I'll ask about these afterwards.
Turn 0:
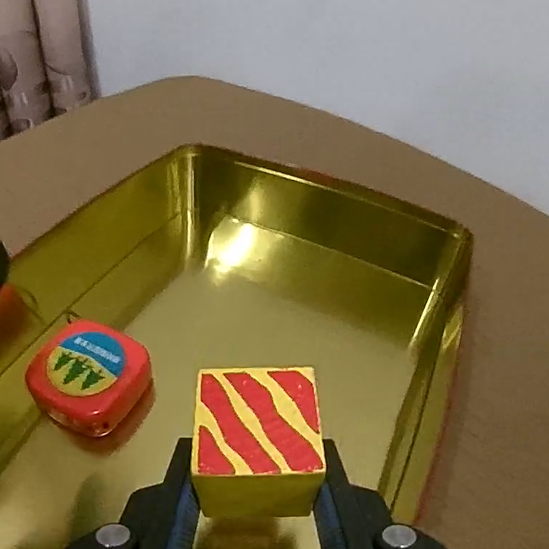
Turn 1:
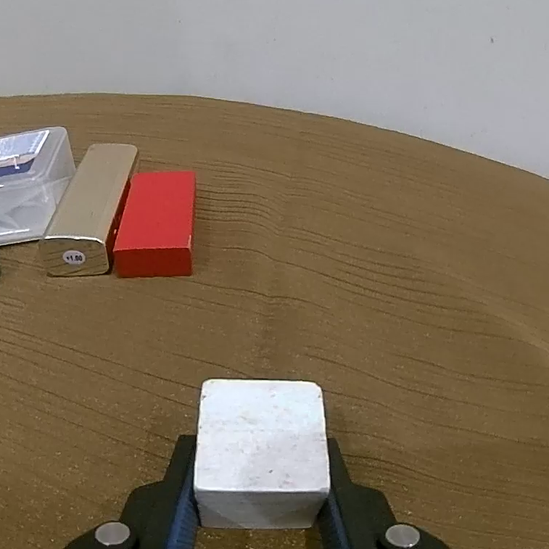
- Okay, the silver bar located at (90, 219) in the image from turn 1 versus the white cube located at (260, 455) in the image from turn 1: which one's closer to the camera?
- It looks like the white cube is nearer.
